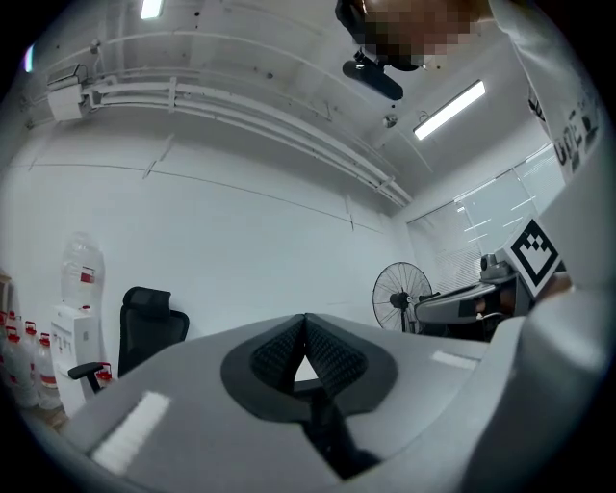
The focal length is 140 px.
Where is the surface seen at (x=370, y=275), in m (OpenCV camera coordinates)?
(0.911, 0.471, 1.934)

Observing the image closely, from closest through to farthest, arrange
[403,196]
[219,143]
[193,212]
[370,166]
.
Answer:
[193,212], [219,143], [370,166], [403,196]

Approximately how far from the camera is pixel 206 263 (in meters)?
1.003

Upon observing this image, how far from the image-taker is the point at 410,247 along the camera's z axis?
2531 mm

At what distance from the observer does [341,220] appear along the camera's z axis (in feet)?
6.677

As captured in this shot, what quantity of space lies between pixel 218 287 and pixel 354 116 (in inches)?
130.97

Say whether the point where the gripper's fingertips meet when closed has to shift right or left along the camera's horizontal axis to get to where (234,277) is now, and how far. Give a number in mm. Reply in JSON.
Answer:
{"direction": "left", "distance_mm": 582}

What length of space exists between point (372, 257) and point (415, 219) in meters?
1.465

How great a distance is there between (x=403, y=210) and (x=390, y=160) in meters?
1.201

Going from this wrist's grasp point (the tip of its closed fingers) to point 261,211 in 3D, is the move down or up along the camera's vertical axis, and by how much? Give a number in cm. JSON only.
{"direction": "up", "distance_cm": 37.3}

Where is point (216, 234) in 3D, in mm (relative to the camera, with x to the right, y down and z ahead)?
(-759, -70, 1113)

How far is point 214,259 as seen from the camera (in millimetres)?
1044

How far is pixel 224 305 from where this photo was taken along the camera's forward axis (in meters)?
0.969

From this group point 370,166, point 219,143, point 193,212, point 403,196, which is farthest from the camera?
point 403,196

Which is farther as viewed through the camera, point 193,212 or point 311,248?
point 311,248

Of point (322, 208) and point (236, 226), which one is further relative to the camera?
point (322, 208)

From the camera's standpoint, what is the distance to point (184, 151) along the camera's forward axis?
1.170 metres

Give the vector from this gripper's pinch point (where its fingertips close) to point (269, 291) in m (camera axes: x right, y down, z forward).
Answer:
(-0.323, 0.362, 1.076)

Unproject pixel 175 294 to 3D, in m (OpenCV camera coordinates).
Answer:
(-0.943, 0.373, 0.810)

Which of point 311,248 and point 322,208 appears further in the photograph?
point 322,208

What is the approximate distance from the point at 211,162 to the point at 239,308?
1523 mm

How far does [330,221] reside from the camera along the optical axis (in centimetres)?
190.5

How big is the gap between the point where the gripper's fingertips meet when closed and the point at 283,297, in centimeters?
122.0

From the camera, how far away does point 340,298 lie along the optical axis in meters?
1.535

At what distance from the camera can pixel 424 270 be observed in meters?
2.262

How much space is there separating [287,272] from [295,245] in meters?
0.304

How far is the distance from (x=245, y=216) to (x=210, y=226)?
0.341 metres
